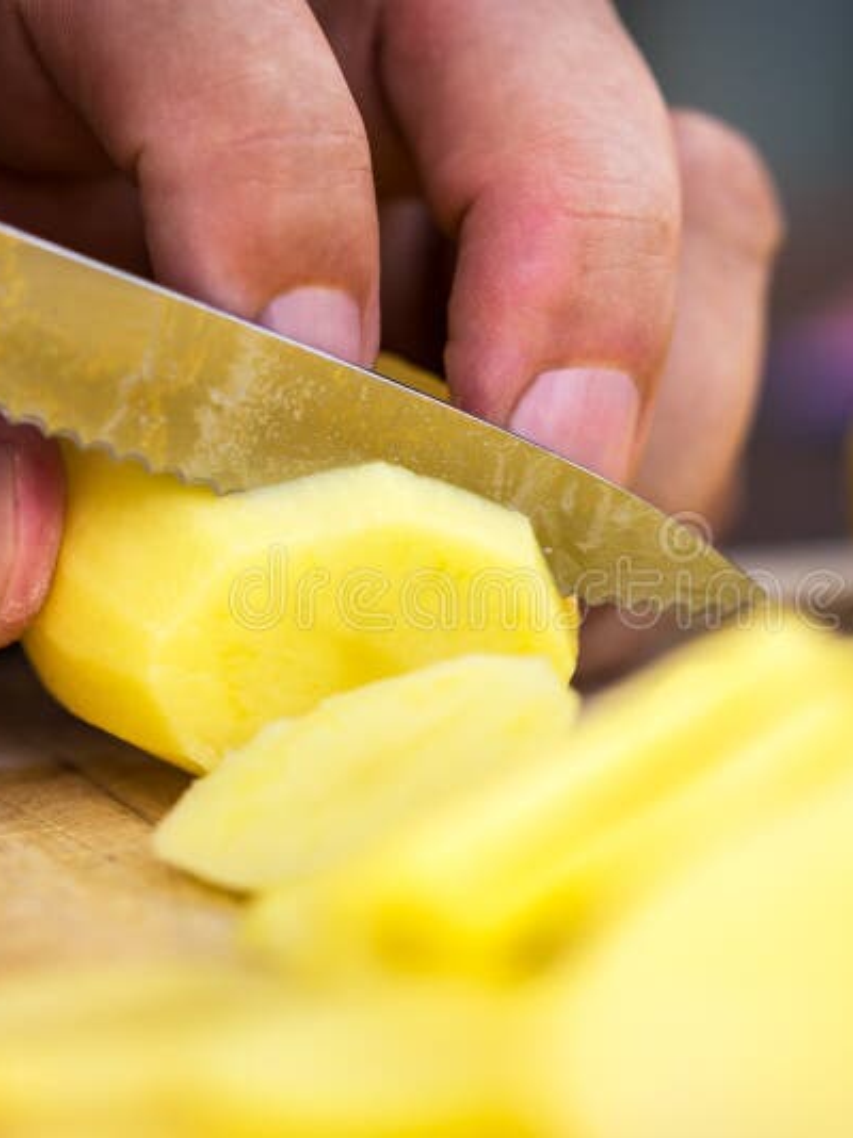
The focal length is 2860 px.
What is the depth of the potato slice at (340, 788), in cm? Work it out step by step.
Edges: (168, 865), (541, 659)
True size ≈ 3.4 cm
Size in the image = √((541 - 168)² + (865 - 659)²) = 426 px
Depth = focal length · true size / size in the image = 2860 · 3.4 / 426 = 22.8 cm
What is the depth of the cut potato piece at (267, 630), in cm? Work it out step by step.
Edges: (31, 623), (578, 654)
True size ≈ 4.6 cm
Size in the image = √((578 - 31)² + (654 - 623)²) = 548 px
Depth = focal length · true size / size in the image = 2860 · 4.6 / 548 = 24.0 cm
